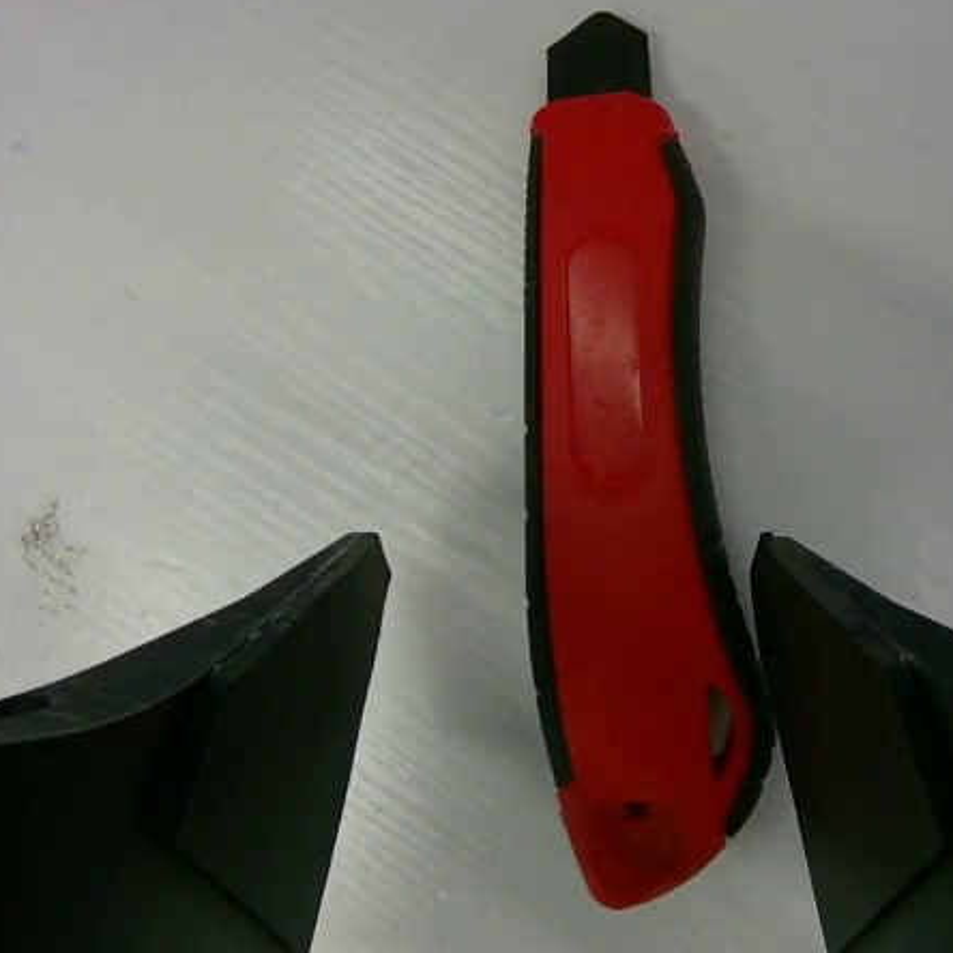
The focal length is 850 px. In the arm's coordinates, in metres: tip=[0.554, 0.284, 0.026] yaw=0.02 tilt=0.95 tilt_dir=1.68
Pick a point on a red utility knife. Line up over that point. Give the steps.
Red utility knife: at (644, 664)
Spot straight below the gripper: (563, 552)
Error right in the image ≈ 0.015 m
Error up in the image ≈ -0.018 m
Image right, in the arm's axes = (cos(yaw), sin(yaw)) = (cos(0.02), sin(0.02)) = (1.000, 0.020)
Image up, in the arm's axes = (-sin(yaw), cos(yaw)) = (-0.020, 1.000)
Move = error right × image right + error up × image up = 0.015 × (1.000, 0.020) + (-0.018) × (-0.020, 1.000) = (0.015, -0.018) m
Target = tip + move = (0.554, 0.284) + (0.015, -0.018) = (0.569, 0.266) m
Length of the move = √(0.015² + (-0.018)²) = 0.023 m
Lined up before moving (within 0.02 m)? 0.023 ≥ 0.02, so no
